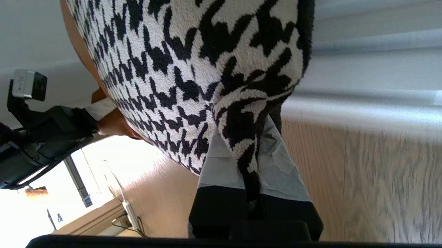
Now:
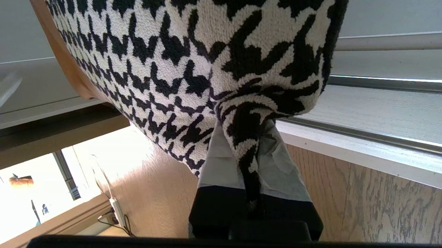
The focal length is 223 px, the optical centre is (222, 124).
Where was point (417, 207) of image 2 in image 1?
[408, 166]
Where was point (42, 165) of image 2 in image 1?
[56, 176]
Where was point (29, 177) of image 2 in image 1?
[44, 187]
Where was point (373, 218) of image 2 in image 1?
[370, 184]
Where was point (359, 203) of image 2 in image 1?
[356, 171]
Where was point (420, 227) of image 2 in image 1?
[412, 185]
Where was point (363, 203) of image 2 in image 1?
[360, 170]
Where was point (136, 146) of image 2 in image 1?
[146, 146]
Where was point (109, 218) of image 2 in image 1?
[123, 221]
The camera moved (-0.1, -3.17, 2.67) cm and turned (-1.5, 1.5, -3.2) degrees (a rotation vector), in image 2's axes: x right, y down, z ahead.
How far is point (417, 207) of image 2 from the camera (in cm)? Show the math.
In image 1: (408, 166)
Lens distortion: small
Corrected for the turn = (408, 166) rotated by (1.5, -1.5, 3.2) degrees = (395, 169)
Parallax in y = 169 − 207 = -38 px
Pixels from centre = 169 − 124 = 45 px
Depth = (focal length × move down − pixels from centre × move ahead) / parallax = (223 × (-3.17) − 45 × 2.67) / (-38) = (-706.91 − 120.15) / (-38) = -827.06 / (-38) = 21.8 cm
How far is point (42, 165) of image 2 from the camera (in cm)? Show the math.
In image 1: (56, 176)
Lens distortion: small
Corrected for the turn = (56, 176) rotated by (1.5, -1.5, 3.2) degrees = (45, 161)
Parallax in y = 161 − 165 = -4 px, too small to triangulate
Depth ≈ 188.1 cm
